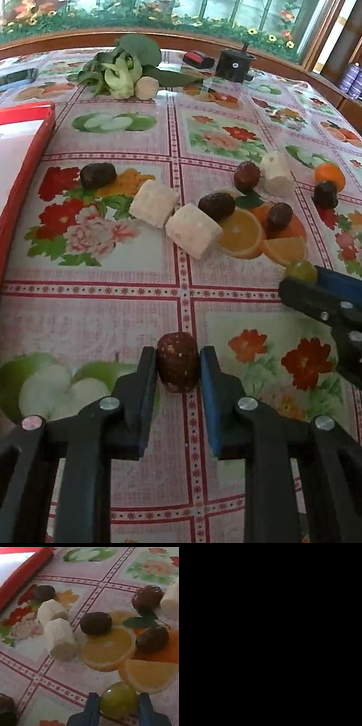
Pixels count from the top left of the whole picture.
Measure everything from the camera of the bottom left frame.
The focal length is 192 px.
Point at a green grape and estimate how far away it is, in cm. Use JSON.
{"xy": [119, 696], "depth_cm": 11.3}
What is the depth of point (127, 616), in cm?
17.3
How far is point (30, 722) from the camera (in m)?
0.13
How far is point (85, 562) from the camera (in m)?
0.24
